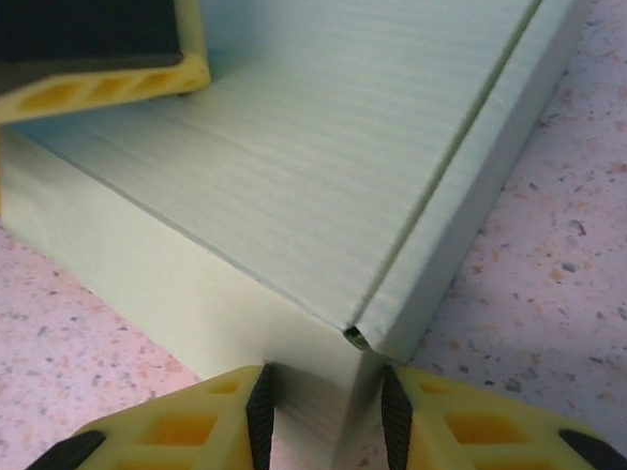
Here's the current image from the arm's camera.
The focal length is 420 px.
Could you estimate how far the surface at [307, 298] is from the camera (centimetres)? A rough figure will do. Answer in JSON. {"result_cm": 8}
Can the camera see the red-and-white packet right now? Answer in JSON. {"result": false}
Any box in view? Answer in JSON. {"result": true}
